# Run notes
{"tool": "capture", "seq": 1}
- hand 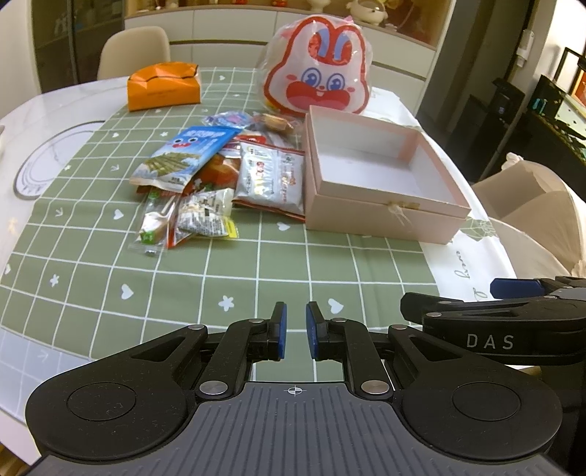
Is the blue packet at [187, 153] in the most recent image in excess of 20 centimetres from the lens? Yes
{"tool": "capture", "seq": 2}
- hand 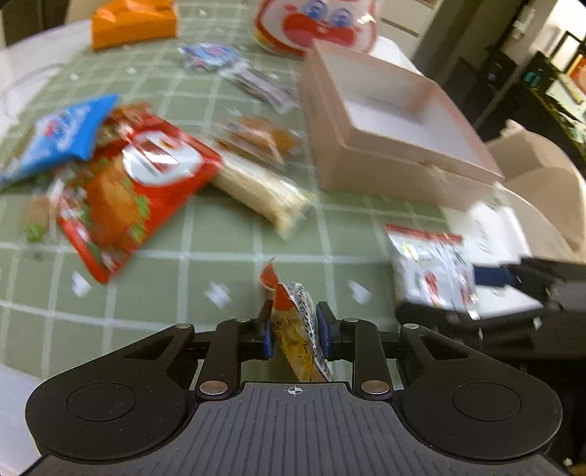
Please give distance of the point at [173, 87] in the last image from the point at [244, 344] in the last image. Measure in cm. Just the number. 30.7
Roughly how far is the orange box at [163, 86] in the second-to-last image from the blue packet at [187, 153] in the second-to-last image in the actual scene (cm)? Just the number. 26.9
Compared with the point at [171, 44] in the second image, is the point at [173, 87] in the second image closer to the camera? Yes
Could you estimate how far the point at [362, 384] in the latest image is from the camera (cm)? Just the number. 6.1
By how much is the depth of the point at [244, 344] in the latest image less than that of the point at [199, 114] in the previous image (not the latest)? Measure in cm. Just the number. 37.0
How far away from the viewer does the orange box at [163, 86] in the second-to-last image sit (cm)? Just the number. 43.5
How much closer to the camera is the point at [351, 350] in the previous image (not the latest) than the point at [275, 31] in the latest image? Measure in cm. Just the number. 23.8
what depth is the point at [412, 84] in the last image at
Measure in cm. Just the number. 33.5
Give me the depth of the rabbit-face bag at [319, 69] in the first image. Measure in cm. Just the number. 41.1
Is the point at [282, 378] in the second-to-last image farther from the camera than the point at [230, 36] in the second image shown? No
